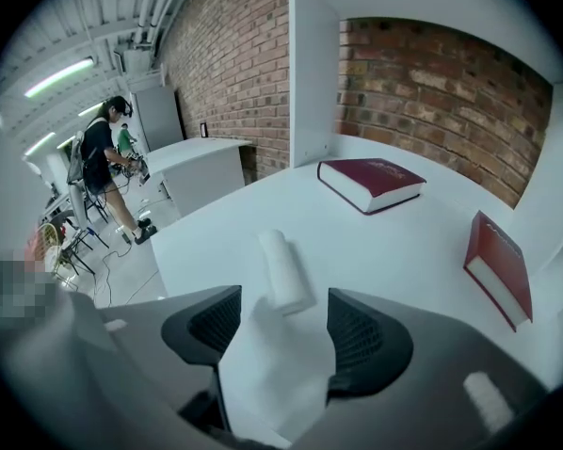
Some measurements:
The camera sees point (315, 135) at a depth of 14.7 inches.
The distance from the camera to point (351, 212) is 8.8 inches.
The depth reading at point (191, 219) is 8.7 inches.
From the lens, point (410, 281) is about 5.0 inches away.
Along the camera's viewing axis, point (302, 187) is 11.4 inches out.
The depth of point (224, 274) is 5.8 inches.
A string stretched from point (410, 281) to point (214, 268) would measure 9.1 inches.
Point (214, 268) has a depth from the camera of 6.0 inches.
